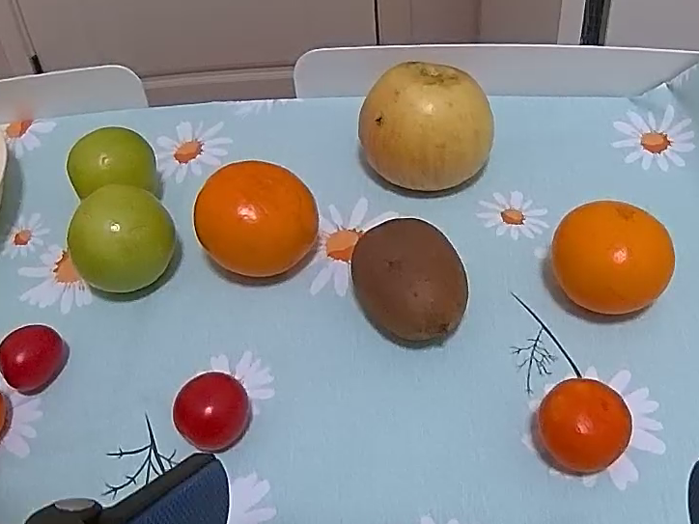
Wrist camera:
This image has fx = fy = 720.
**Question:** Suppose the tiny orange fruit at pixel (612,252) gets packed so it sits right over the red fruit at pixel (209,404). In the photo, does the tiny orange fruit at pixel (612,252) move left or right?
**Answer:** left

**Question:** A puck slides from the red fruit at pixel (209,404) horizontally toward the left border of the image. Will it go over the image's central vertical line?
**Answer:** no

